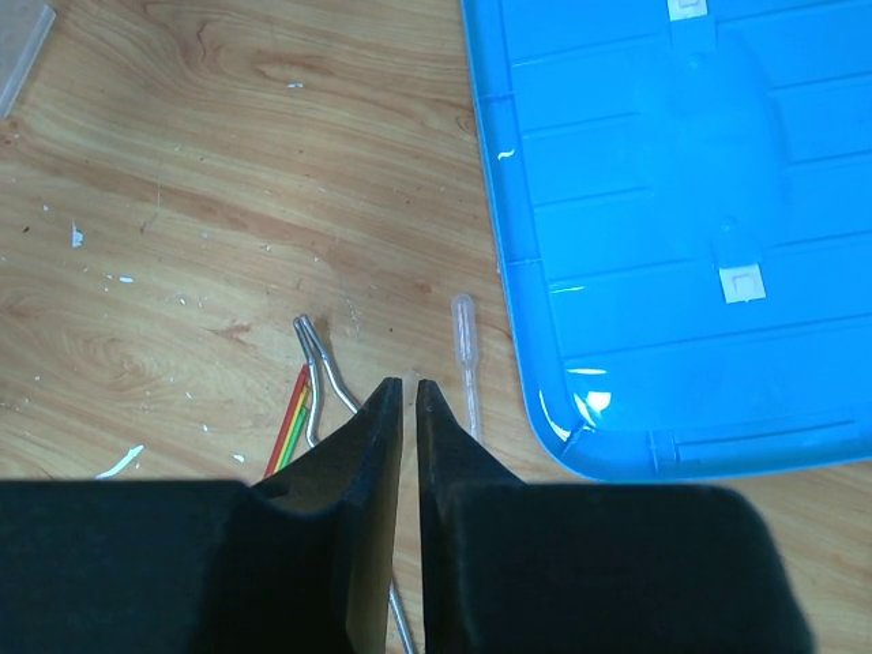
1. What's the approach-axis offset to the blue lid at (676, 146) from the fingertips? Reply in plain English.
The approach-axis offset between the TCP and the blue lid at (676, 146) is 17.3 cm.
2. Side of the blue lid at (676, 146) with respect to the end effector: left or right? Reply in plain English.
The lateral correction needed for the blue lid at (676, 146) is to the right.
